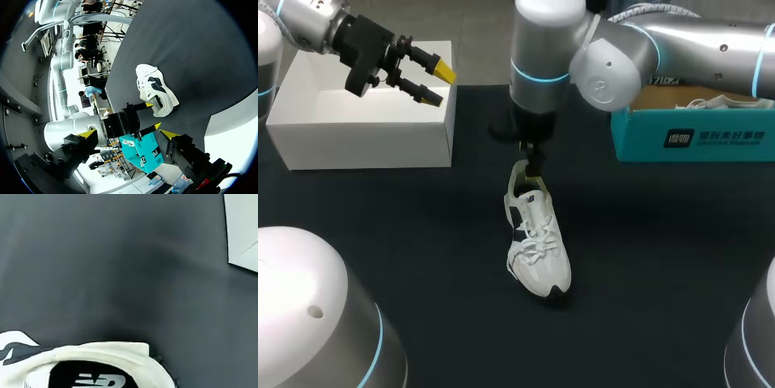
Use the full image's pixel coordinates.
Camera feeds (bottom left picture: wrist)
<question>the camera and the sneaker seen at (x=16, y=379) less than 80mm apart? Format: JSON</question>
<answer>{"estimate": false}</answer>
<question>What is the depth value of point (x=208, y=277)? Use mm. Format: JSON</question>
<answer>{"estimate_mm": 238}</answer>
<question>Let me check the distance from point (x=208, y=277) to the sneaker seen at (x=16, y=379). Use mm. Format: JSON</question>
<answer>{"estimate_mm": 235}</answer>
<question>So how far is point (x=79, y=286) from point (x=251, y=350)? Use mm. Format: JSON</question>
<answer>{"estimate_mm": 233}</answer>
